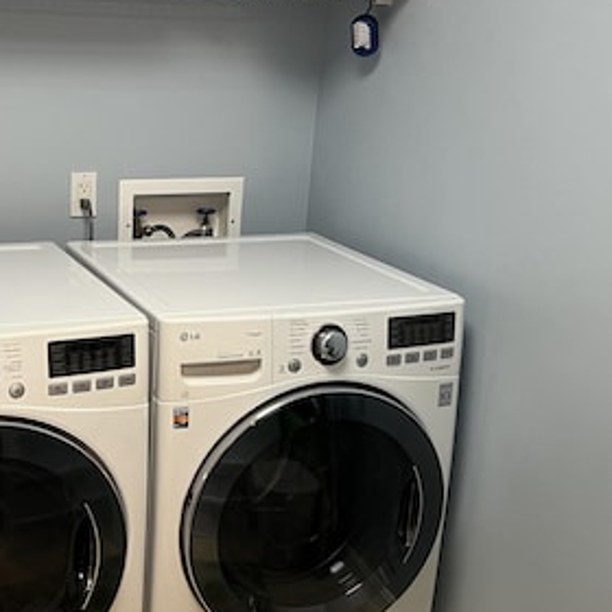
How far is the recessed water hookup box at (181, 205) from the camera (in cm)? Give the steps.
Endpoints: (117, 210), (242, 207)
Actual size ≈ 29.9 cm
Size in the image = √((242 − 117)² + (210 − 207)²) = 125 px
Focal length ≈ 1090 px
Depth = focal length × actual size ÷ size in the image = 1090 × 29.9 ÷ 125 = 260.7 cm
